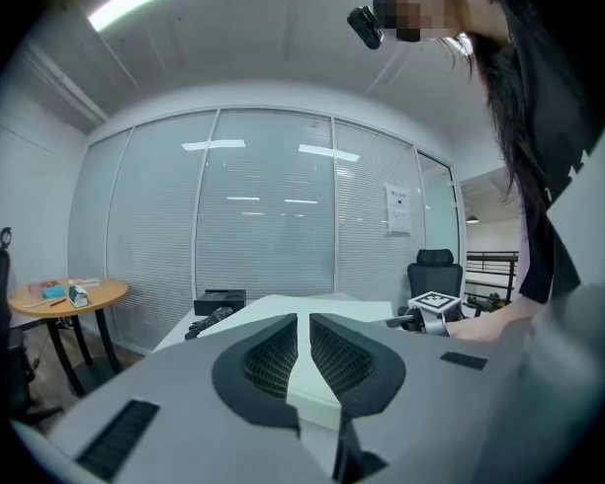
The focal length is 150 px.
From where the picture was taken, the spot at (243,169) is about 101 cm away.
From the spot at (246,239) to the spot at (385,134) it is 171 cm.
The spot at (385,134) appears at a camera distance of 127 cm.
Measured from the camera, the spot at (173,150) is 90 cm away.
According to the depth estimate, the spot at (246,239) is 101 cm from the camera.
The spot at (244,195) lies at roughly 101 cm from the camera.
